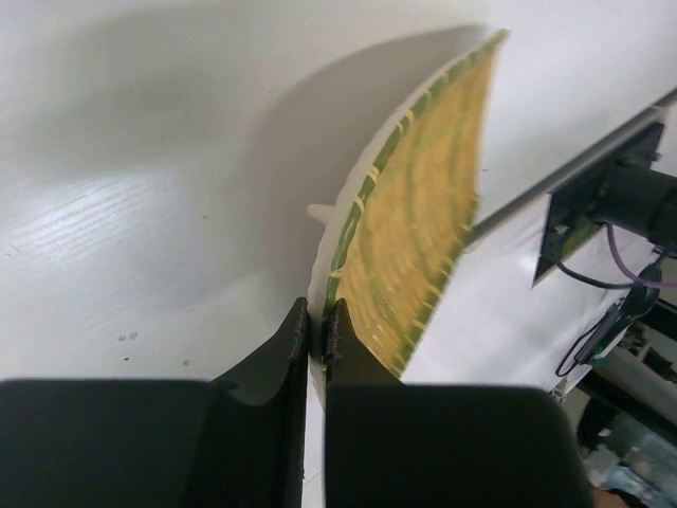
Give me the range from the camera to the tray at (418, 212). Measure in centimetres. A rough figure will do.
Approximately 24 cm
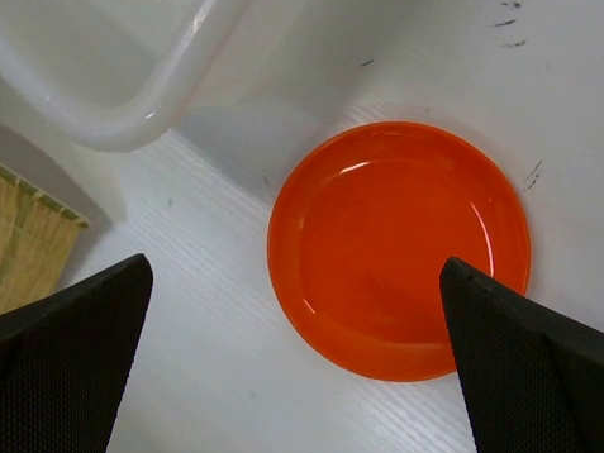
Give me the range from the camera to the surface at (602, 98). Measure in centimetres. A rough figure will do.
Approximately 26 cm
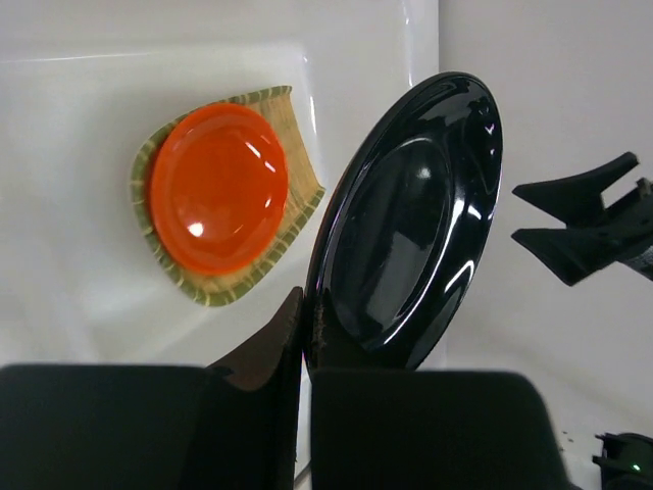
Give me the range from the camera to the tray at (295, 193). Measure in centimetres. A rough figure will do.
Approximately 44 cm
